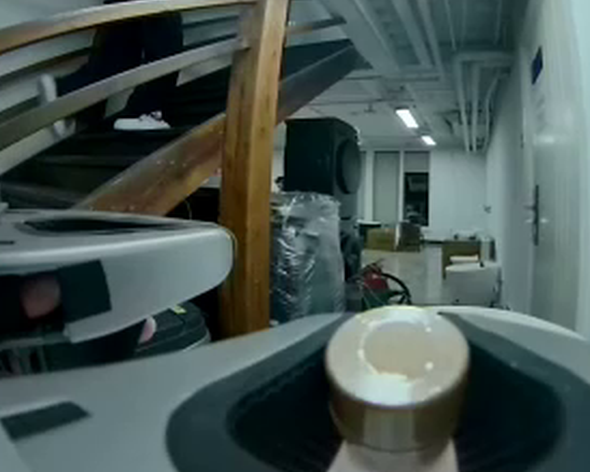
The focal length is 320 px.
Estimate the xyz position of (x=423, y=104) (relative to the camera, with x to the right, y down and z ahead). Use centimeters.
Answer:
(130.4, -136.7, 302.8)

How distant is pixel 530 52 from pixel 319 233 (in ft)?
4.989

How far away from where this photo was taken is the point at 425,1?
4.627 feet

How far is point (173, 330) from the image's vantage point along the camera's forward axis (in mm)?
988

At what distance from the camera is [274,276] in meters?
1.713

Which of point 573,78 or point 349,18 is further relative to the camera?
point 349,18

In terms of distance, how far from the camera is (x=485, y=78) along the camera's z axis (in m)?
2.240

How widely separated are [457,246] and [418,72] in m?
2.464

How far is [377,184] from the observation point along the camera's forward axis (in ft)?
13.608

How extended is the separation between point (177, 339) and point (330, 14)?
6.475ft

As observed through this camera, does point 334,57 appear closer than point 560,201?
No

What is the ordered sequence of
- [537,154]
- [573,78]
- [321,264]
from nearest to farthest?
[573,78] → [537,154] → [321,264]

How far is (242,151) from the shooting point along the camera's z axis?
123.0 cm

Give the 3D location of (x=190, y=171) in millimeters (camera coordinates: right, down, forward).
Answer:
(-373, -215, 1169)

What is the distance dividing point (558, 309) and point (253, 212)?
4.055ft

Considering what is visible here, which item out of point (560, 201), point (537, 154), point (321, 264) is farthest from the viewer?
point (321, 264)

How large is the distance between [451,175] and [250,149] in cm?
328.3

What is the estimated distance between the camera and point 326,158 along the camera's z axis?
2.385 metres

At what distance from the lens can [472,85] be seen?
7.773ft

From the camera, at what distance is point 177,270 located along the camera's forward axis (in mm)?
118

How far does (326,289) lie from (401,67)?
2.067 m

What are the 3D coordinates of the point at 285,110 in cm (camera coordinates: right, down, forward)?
(-7.1, -63.0, 161.9)
